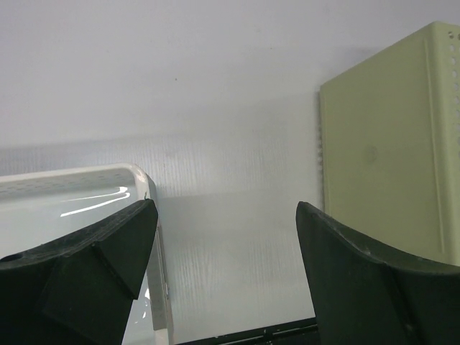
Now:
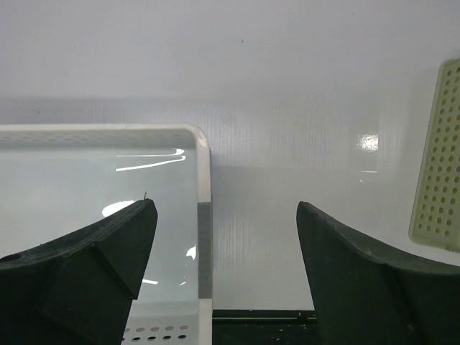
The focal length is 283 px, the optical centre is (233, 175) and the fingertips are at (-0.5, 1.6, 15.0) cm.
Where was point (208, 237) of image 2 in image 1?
[156, 268]
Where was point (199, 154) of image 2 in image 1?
[139, 190]
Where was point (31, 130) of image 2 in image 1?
out of view
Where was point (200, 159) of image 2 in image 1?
[140, 194]
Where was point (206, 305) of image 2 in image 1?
[163, 336]
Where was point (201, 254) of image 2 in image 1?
[152, 286]
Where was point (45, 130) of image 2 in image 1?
out of view
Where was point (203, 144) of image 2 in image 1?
[141, 179]
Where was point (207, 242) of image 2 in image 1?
[156, 271]
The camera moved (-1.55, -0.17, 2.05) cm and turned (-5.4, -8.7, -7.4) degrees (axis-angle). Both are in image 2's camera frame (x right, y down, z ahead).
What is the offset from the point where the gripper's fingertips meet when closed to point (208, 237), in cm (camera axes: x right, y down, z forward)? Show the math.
In image 1: (156, 268)
Lens distortion: small, but the parallax is too slight for a reliable depth
Depth by eye ≈ 23.1 cm
Right of the camera = (x − centre x) × depth / focal length = (208 − 233) × 23.1 / 283 = -2.0 cm
Down from the camera = (y − centre y) × depth / focal length = (237 − 175) × 23.1 / 283 = 5.1 cm
From the fingertips = (right, down, depth) − fingertips = (-2.0, 5.1, 23.1) − (-0.5, 1.6, 15.0) = (-1.5, 3.5, 8.1) cm
If I closed now, would that point be between the fingertips? no
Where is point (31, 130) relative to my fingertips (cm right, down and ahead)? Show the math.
In image 1: out of view, so can't triangulate
Depth by eye ≈ 23.8 cm
Right of the camera ≈ -17.2 cm
Down from the camera ≈ -3.8 cm
From the fingertips = (right, down, depth) − fingertips = (-17.2, -3.8, 23.8) − (-0.5, 1.6, 15.0) = (-16.7, -5.4, 8.8) cm
If I closed now, would that point be between the fingertips? no
